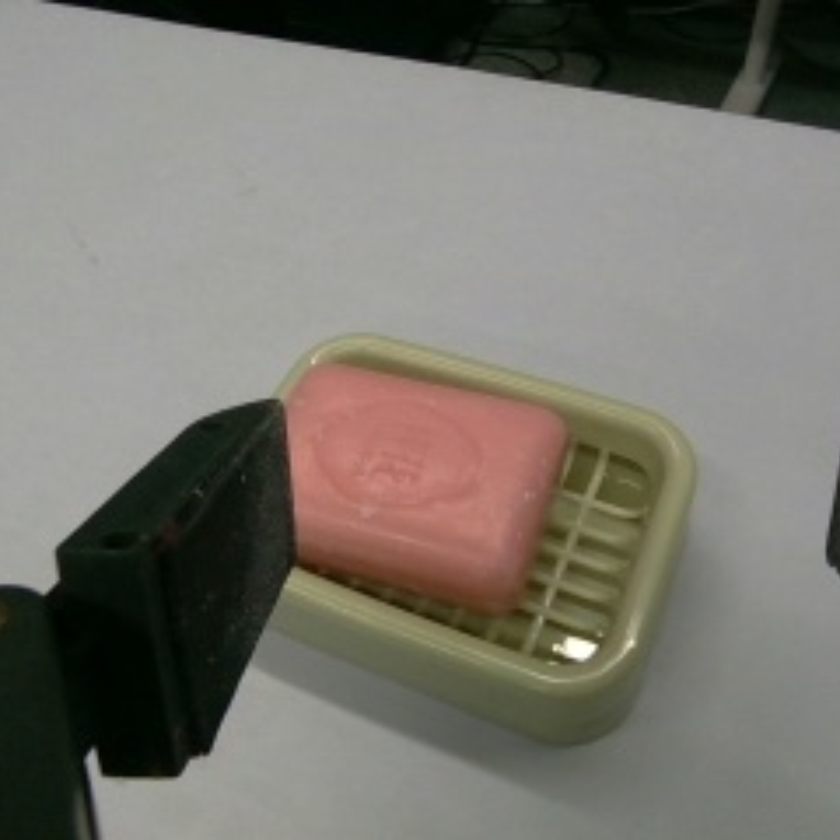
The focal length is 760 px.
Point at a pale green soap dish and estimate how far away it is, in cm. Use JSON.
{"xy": [540, 666], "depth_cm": 17.0}
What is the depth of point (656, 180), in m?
0.32
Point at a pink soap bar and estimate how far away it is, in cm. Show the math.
Pixel: (425, 463)
Opposite edges: (385, 584), (435, 387)
Size in pixels = √((435 − 385)² + (584 − 387)²) = 203 px
Actual size ≈ 5.3 cm
Distance = focal length × actual size ÷ size in pixels = 760 × 5.3 ÷ 203 = 19.8 cm
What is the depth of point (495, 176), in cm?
33.3
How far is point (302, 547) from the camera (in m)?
0.19
